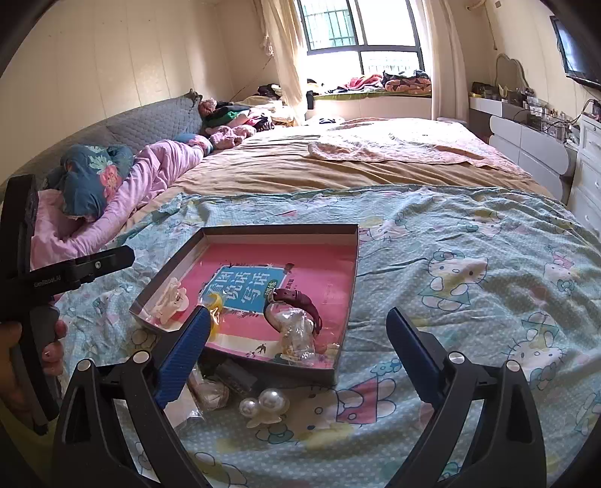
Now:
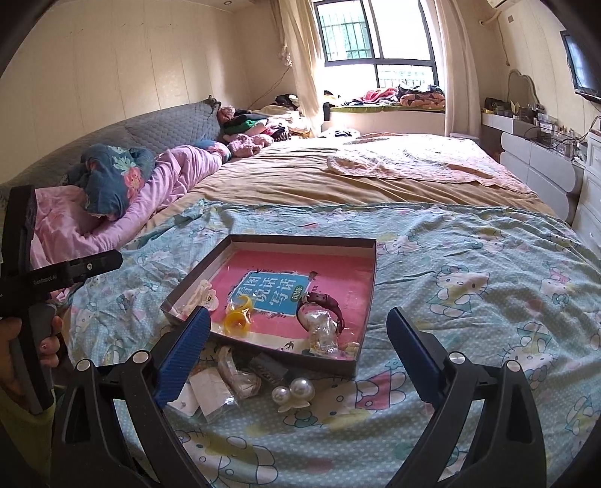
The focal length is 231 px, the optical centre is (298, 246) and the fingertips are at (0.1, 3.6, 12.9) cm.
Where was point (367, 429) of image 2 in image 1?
[350, 447]
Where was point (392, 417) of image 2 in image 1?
[380, 433]
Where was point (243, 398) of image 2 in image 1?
[210, 410]
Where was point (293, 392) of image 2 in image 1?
[263, 405]
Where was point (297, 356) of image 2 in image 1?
[267, 364]
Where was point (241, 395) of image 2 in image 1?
[208, 407]
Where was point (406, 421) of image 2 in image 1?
[397, 436]
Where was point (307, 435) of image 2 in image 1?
[280, 454]
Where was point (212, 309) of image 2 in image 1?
[181, 310]
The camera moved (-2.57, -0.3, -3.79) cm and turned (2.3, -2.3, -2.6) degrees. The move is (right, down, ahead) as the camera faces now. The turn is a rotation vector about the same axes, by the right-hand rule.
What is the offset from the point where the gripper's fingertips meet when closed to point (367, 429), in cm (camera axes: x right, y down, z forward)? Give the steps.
Same point in image 1: (350, 447)
Lens distortion: too large to triangulate
Depth ~ 16.1 cm
Right of the camera ~ 6.6 cm
Down from the camera ~ 17.4 cm
From the fingertips = (right, down, depth) - fingertips = (6.6, 17.4, 16.1) - (0.1, 3.6, 12.9) = (6.5, 13.8, 3.2) cm
Between the fingers? no
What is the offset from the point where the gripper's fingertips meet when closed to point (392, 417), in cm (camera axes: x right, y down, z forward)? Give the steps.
Same point in image 1: (380, 433)
Lens distortion: too large to triangulate
Depth ~ 16.3 cm
Right of the camera ~ 9.1 cm
Down from the camera ~ 16.5 cm
From the fingertips = (right, down, depth) - fingertips = (9.1, 16.5, 16.3) - (0.1, 3.6, 12.9) = (9.0, 12.9, 3.4) cm
Between the fingers? no
